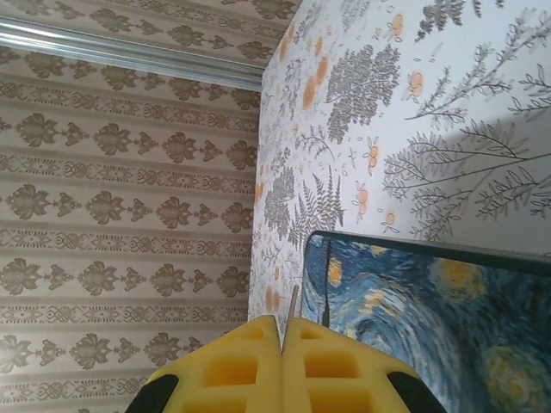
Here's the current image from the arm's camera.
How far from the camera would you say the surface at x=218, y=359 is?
2.8 inches.

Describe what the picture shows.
A yellow gripper is in front of a dark-blue item with a swirly, painting-like print on a white surface patterned with grey plants and orange figures, beside a wall with striped beige and brown wallpaper.

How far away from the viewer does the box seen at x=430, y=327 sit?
4.0 inches.

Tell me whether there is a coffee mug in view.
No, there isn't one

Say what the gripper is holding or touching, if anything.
Unclear; a thin grey pointed item shows at the fingertips

